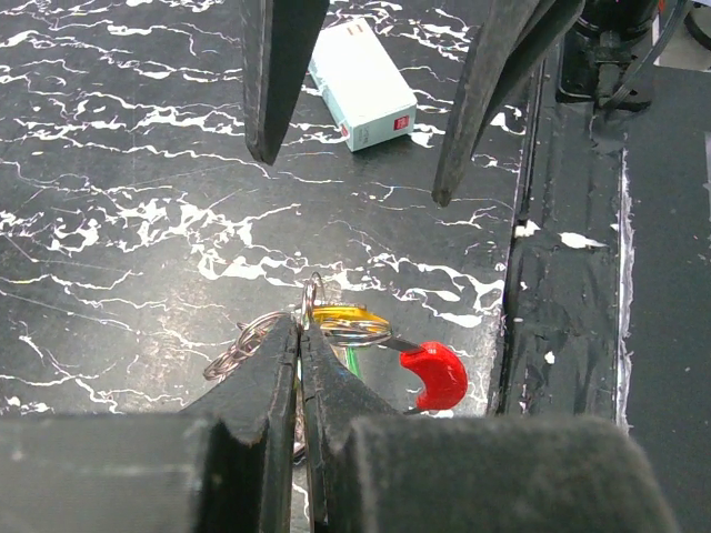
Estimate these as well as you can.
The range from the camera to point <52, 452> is 3 cm.
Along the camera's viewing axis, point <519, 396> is 31 cm out.
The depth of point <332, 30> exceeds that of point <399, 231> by 6 cm.
